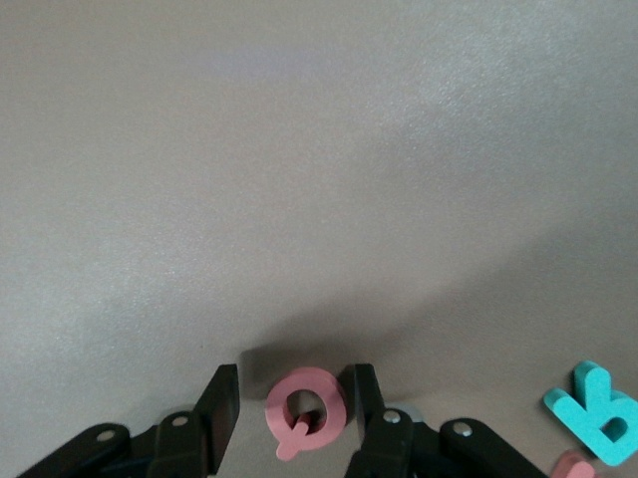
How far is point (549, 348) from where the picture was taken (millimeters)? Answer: 154 mm
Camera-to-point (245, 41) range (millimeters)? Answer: 155 mm
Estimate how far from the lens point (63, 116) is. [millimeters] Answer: 163 mm
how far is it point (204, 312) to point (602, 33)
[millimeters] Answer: 192 mm
